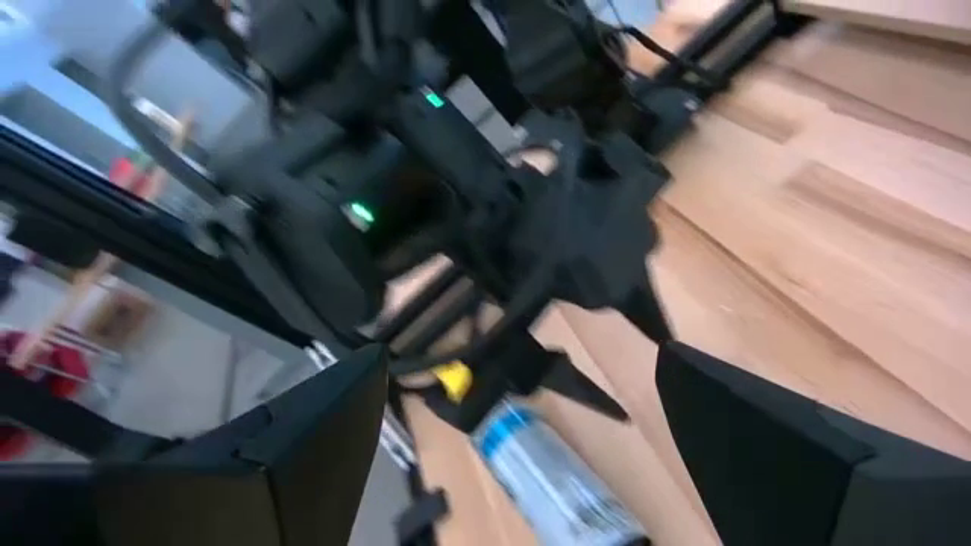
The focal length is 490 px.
- the can at (x=571, y=508) in-plane TCP correction (mm; positive means left and down): (-45, 184)
- jaw tips to the can at (x=571, y=508) forward along the tool axis (mm): 136
